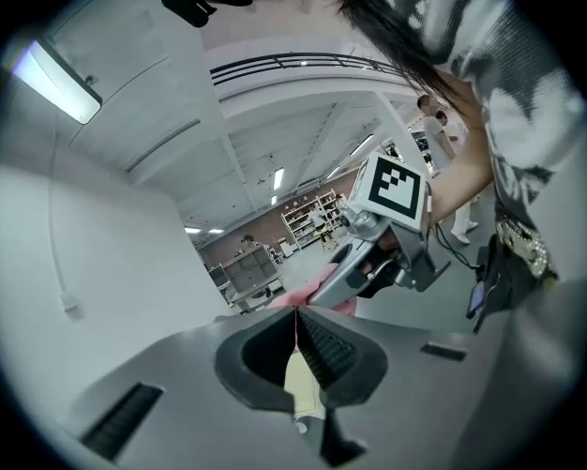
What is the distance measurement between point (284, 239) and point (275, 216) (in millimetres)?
838

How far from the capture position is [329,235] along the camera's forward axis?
4331 millimetres

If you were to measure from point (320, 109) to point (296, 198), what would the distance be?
291.2cm

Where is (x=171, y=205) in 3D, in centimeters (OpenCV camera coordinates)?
(-207.3, -49.4, 192.6)

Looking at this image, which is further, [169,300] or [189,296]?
[189,296]

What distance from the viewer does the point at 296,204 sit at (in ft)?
15.368

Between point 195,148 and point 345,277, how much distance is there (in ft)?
7.861

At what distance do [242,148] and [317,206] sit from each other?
295.3 centimetres

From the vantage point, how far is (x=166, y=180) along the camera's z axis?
5.606ft

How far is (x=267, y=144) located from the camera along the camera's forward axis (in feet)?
7.762

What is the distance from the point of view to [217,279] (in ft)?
12.593

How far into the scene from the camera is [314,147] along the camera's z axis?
10.585ft

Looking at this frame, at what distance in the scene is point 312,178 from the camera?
4578 mm

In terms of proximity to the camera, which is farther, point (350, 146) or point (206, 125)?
point (350, 146)

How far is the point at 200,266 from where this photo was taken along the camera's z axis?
2.010m

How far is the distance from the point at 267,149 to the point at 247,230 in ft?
8.919

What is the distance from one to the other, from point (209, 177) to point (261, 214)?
7.641ft

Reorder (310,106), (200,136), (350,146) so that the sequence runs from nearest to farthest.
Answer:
(200,136), (310,106), (350,146)

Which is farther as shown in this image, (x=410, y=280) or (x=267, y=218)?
(x=267, y=218)

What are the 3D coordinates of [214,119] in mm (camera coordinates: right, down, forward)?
(-791, -1158, 1067)

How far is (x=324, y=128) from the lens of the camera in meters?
2.568

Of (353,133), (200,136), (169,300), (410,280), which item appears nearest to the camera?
(410,280)

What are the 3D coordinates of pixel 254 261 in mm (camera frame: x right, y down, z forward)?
(-726, 492, 2558)
